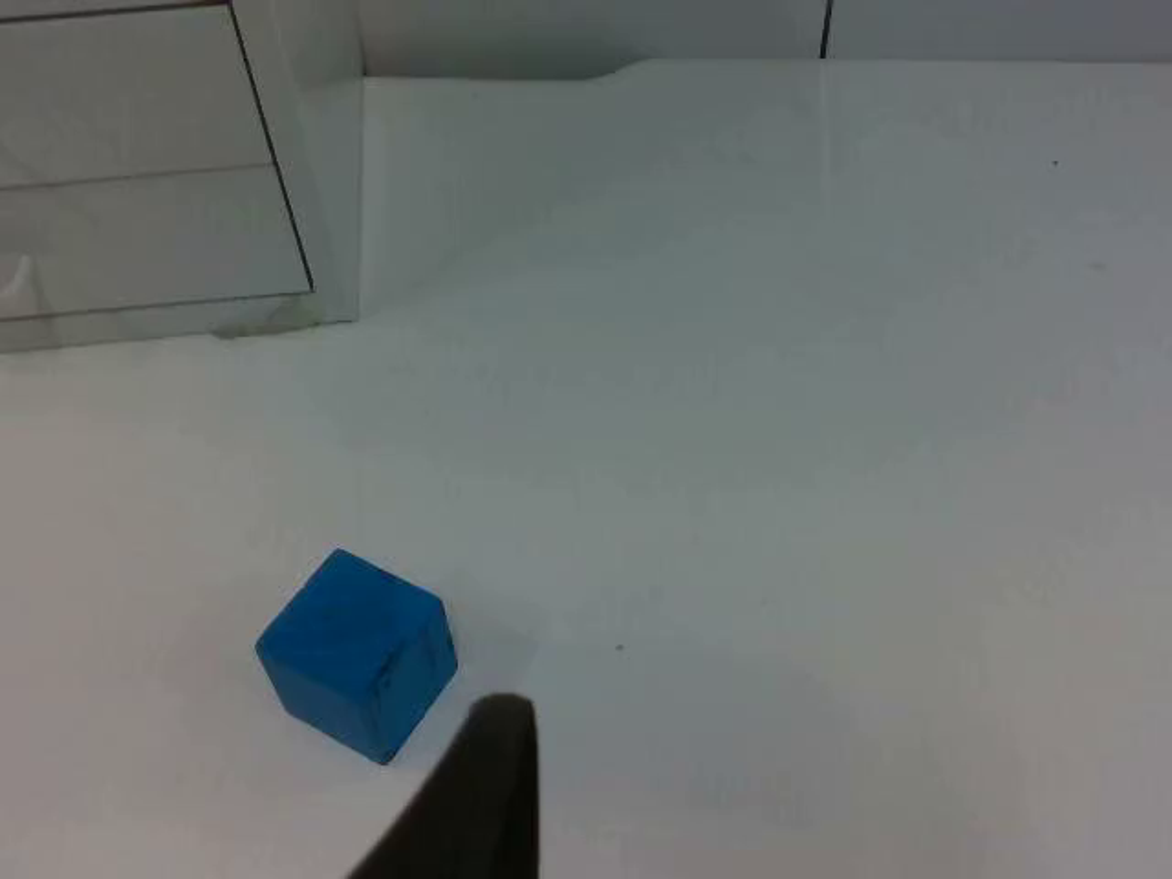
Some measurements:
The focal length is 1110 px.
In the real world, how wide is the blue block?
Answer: 6.6 cm
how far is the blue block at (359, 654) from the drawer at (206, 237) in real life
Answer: 24.1 cm
